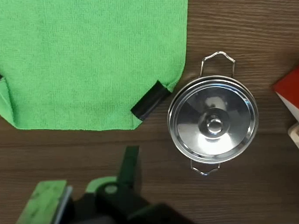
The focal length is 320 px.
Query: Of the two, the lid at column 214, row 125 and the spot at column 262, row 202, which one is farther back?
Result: spot at column 262, row 202
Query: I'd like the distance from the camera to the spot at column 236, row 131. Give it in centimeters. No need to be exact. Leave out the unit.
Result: 36
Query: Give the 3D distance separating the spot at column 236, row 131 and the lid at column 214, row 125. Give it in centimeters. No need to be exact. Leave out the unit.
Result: 3
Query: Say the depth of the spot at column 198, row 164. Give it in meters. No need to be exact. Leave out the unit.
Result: 0.40
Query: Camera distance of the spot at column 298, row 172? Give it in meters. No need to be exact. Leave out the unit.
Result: 0.41
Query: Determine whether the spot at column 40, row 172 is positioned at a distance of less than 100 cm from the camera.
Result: yes
